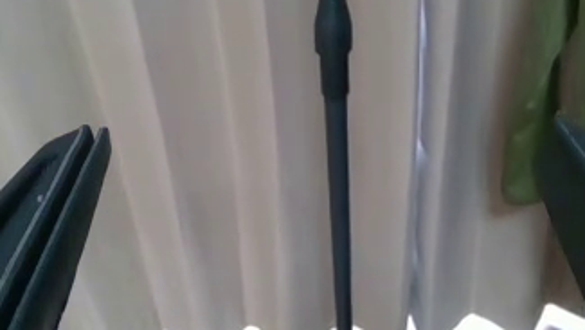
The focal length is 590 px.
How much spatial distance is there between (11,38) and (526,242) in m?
0.842

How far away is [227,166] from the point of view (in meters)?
0.886

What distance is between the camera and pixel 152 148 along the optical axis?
86.6 centimetres

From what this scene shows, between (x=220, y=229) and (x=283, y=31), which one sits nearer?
(x=283, y=31)

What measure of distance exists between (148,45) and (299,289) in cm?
49.6

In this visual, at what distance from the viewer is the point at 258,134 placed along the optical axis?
0.829 metres

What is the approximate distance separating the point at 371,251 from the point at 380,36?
1.237 feet

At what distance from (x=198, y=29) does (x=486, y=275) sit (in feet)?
2.102

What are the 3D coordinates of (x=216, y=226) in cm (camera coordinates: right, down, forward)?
(-12.3, 10.1, 95.9)

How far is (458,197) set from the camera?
2.944 feet

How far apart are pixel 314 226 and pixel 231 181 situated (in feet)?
0.503

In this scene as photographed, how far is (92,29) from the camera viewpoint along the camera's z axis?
76.0 cm

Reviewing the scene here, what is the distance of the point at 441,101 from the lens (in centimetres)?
78.5

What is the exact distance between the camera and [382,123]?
2.691 ft

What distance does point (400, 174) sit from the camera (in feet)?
2.829

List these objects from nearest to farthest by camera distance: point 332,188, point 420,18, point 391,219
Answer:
point 332,188 → point 420,18 → point 391,219

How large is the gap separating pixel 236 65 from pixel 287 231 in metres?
0.298

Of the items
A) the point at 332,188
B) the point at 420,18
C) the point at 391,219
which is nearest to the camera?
the point at 332,188

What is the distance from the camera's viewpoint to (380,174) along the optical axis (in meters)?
0.871

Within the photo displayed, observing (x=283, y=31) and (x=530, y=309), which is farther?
(x=530, y=309)

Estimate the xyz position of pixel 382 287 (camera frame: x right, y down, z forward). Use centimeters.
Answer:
(15.5, 21.0, 100.8)

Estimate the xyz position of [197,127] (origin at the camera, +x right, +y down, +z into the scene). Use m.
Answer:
(-0.137, -0.055, 0.847)

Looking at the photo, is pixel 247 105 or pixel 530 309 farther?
pixel 530 309
